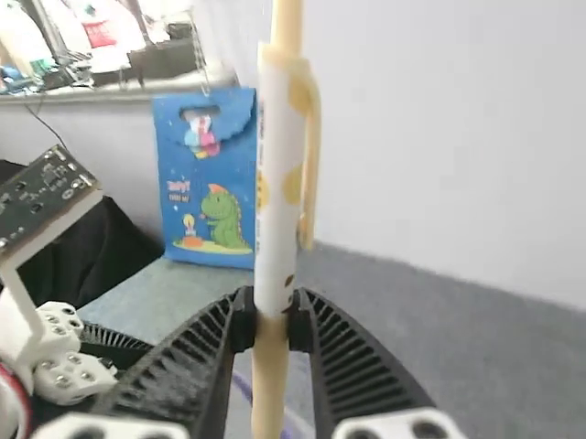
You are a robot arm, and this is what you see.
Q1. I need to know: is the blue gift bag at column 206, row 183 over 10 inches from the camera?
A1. Yes

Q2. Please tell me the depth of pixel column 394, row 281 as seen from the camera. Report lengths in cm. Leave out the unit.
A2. 54.0

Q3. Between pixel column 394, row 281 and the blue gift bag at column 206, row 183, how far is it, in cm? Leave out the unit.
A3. 34.5

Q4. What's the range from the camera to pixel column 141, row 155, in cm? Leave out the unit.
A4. 95.2

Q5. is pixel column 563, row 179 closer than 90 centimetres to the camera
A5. Yes

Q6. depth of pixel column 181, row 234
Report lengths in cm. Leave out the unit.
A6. 73.4

